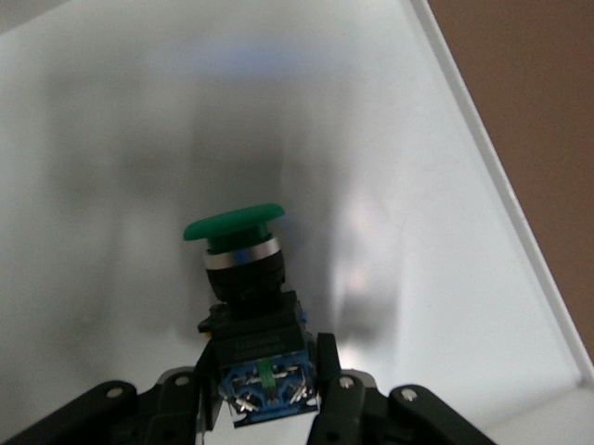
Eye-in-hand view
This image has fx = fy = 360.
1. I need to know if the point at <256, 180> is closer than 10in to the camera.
yes
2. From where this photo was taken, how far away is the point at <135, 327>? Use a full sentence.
The z-distance from the camera to the point at <135, 327> is 6.8in.
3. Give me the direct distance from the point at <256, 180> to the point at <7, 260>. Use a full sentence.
The vector from the point at <256, 180> to the point at <7, 260> has a length of 4.9in.
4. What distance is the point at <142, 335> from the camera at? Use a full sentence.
Along the camera's viewing axis, the point at <142, 335> is 6.8in out.
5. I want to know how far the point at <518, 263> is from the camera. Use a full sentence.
From where the picture was taken, the point at <518, 263> is about 6.8in away.
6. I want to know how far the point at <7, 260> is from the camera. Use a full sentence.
In camera coordinates, the point at <7, 260> has a depth of 6.7in.
